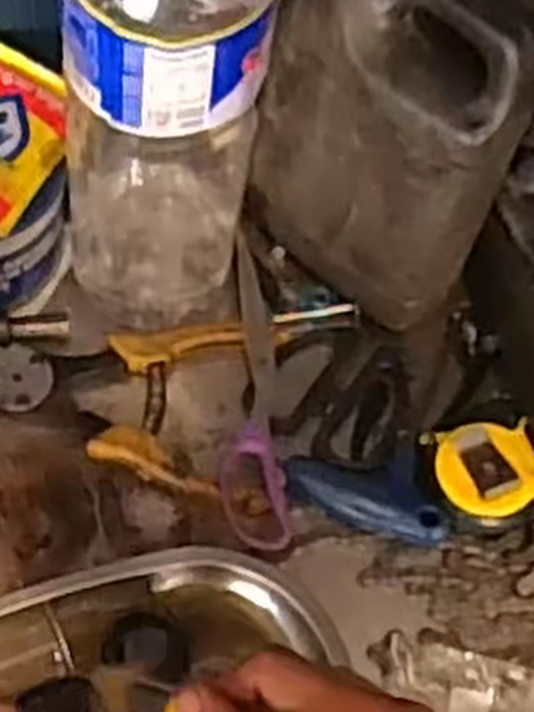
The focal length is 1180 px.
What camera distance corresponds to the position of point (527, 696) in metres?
0.581

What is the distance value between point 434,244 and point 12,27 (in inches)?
9.51

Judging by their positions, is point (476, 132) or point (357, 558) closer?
point (476, 132)

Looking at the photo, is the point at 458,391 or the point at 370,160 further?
the point at 458,391

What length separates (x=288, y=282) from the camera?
69.3cm

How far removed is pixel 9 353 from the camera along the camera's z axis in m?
0.633

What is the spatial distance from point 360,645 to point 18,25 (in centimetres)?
36.3

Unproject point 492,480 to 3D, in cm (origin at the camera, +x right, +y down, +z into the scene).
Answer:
(11.4, 6.5, 61.4)

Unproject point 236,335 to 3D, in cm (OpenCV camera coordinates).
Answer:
(-1.7, -1.1, 65.7)

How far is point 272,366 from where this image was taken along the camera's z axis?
2.113ft

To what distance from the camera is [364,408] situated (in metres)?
0.669

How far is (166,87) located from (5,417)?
8.90 inches

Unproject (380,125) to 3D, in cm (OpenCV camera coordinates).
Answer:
(5.2, -10.7, 57.7)

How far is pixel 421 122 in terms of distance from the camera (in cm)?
55.5

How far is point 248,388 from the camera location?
652 millimetres

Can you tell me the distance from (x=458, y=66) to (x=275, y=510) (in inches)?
9.02

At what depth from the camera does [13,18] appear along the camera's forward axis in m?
0.608

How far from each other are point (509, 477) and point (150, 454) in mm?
185

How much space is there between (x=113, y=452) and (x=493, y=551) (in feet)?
0.663

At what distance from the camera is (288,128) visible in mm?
625
